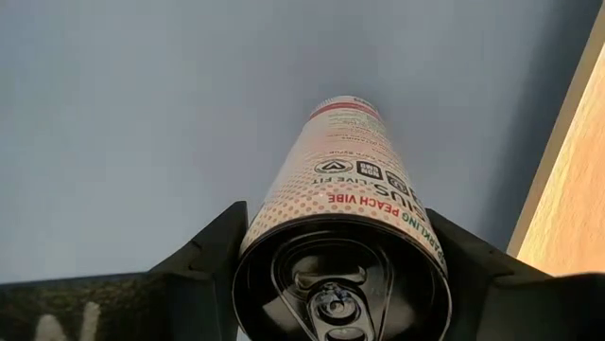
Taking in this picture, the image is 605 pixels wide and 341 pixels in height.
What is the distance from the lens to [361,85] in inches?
7.80

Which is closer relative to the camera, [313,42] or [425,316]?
[425,316]

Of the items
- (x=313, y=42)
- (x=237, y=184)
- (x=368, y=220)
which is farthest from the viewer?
(x=237, y=184)

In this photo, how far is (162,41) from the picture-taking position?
8.24 inches

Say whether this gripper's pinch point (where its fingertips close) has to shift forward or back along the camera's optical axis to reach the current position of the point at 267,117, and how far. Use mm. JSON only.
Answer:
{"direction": "forward", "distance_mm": 106}

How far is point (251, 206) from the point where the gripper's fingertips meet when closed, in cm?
14.1

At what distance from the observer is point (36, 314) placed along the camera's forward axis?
3.6 cm

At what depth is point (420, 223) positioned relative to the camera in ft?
0.241

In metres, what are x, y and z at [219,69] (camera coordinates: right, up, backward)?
(-0.059, 0.070, -0.209)

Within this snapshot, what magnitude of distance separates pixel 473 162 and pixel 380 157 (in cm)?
13.7

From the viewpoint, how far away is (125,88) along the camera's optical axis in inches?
8.88

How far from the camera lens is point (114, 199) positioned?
26.1 cm

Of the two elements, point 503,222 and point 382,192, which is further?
point 503,222

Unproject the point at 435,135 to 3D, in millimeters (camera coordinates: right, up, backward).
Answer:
(85, 24, -201)

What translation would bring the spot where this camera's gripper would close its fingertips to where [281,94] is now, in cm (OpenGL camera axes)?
(-2.7, 7.1, -9.9)

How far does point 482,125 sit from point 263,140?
146 mm

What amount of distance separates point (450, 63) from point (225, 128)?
0.508ft

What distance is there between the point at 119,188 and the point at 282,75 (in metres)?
0.170

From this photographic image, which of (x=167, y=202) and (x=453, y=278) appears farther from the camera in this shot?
(x=167, y=202)

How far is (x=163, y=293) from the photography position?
0.117 ft

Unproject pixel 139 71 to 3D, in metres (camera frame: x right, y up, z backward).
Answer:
(-0.120, 0.073, -0.219)

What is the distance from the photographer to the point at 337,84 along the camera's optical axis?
20.0 centimetres

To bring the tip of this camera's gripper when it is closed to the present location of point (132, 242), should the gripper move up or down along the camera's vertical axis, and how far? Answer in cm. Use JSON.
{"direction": "down", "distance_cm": 4.4}

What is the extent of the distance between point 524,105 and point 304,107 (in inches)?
5.38

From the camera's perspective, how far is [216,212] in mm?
247

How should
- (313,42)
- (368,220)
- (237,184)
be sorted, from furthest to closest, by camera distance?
(237,184) → (313,42) → (368,220)

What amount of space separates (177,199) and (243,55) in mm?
127
